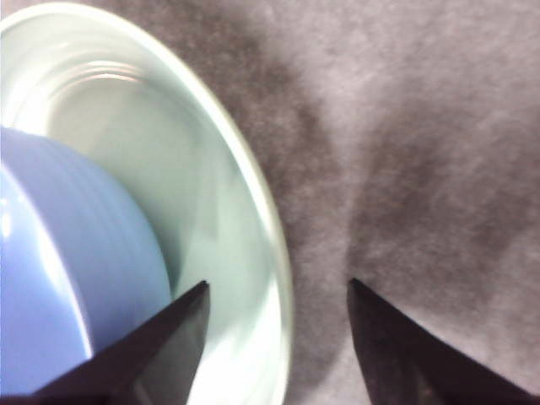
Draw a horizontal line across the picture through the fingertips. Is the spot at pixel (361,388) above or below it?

below

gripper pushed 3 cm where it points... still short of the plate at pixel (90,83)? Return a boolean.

true

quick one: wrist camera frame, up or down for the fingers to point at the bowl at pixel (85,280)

up

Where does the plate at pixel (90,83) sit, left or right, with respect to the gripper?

left

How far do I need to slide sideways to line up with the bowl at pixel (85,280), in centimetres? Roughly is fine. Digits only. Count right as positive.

-5

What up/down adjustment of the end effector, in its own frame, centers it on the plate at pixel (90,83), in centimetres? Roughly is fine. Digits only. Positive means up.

+6

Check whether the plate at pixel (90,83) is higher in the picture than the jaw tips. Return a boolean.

true

